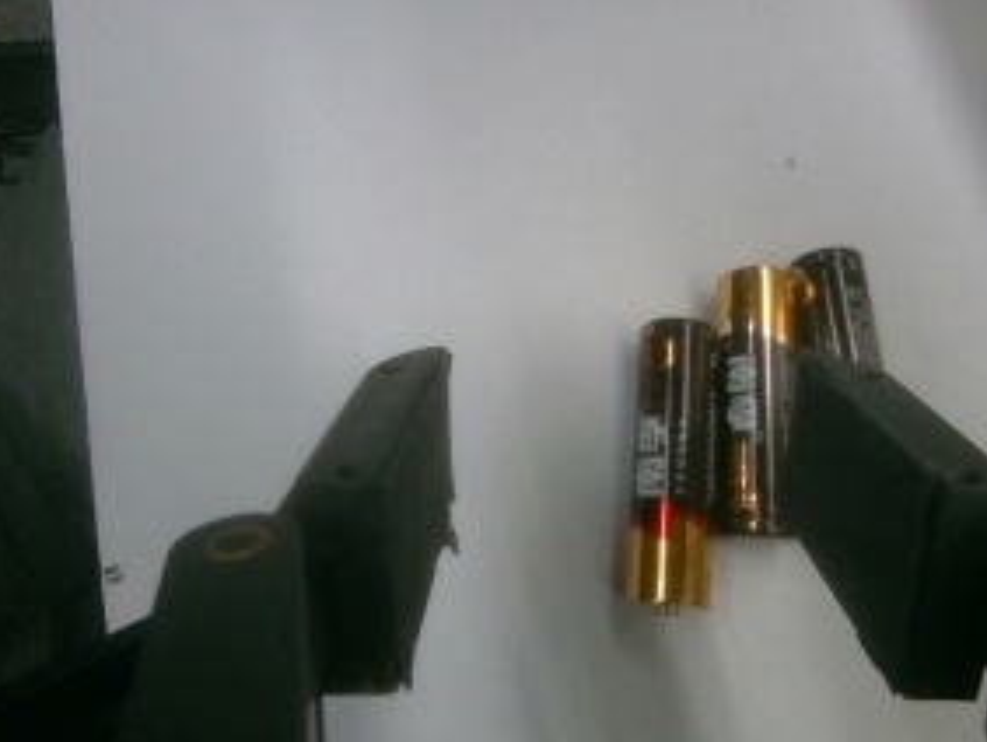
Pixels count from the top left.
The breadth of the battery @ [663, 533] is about 12 mm.
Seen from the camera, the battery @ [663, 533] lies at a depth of 125 mm.
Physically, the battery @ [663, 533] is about 50 mm in length.
